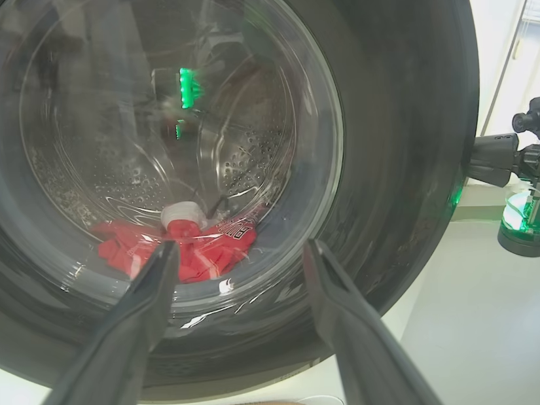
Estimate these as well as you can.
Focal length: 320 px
Give me the range from the camera to the spot at (529, 371).
Answer: About 672 mm
does the spot at (49, 269) sit further than 100 mm away from the lens
Answer: Yes
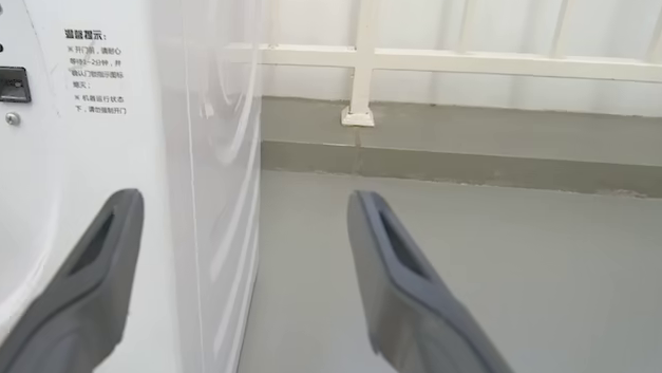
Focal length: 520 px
Give me the range from the camera to the white railing at pixel (503, 58).
Answer: About 1064 mm
does the spot at (240, 329) sit further than 1000 mm away from the lens
Answer: No
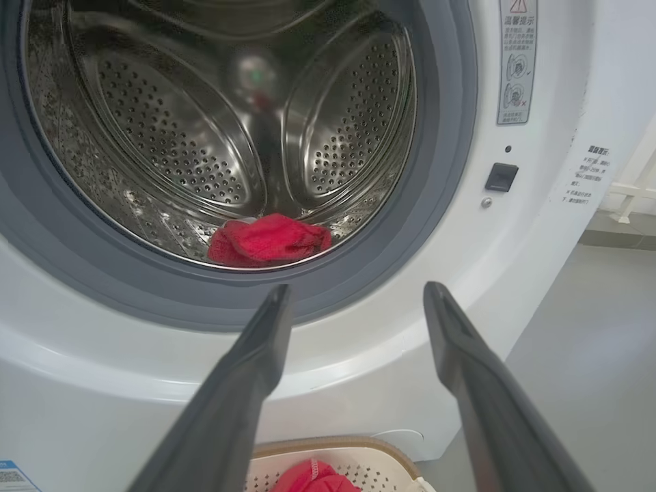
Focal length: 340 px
Give me the range from the camera to the spot at (16, 233).
Answer: About 221 mm
does the spot at (257, 48) sit further than 200 mm away from the lens
Answer: Yes
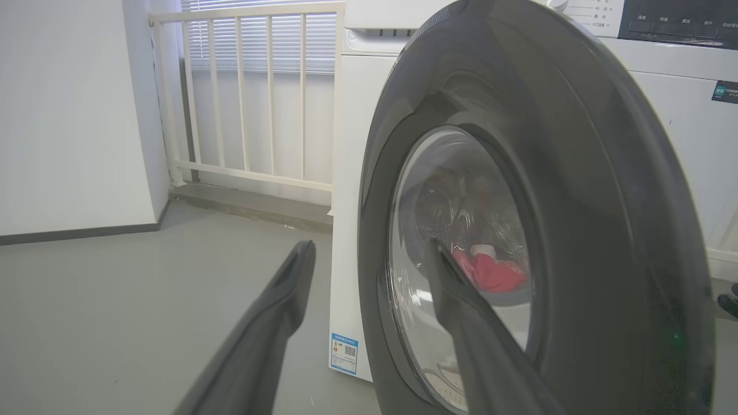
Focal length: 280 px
Give me the range from the camera to the white railing at pixel (248, 86).
Answer: About 1300 mm
does the spot at (224, 151) sit further than 3000 mm away from the lens
Answer: No
